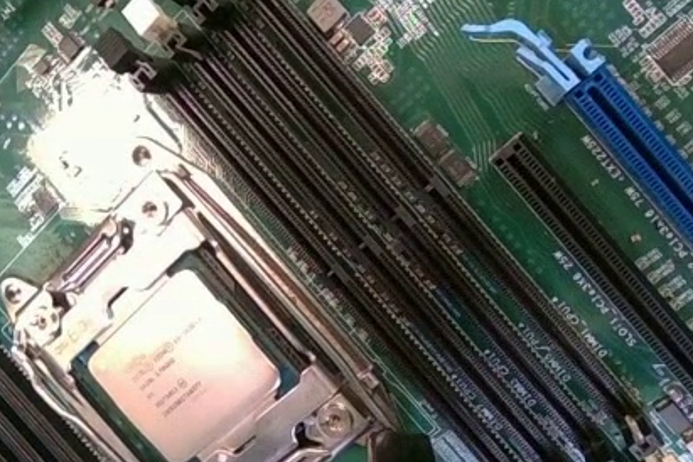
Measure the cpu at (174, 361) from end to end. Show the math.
Actual size ≈ 3.6 cm
Edges: (137, 322), (233, 424)
Apparent size = √((233 - 137)² + (424 - 322)²) = 140 px
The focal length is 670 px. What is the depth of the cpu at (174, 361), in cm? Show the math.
Distance from the camera = focal length × actual size / apparent size = 670 × 3.6 / 140 = 17.2 cm
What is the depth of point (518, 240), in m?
0.152
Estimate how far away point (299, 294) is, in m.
0.163
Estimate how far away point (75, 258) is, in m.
0.174
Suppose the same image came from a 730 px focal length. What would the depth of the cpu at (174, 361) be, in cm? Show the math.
Distance from the camera = focal length × actual size / apparent size = 730 × 3.6 / 140 = 18.8 cm
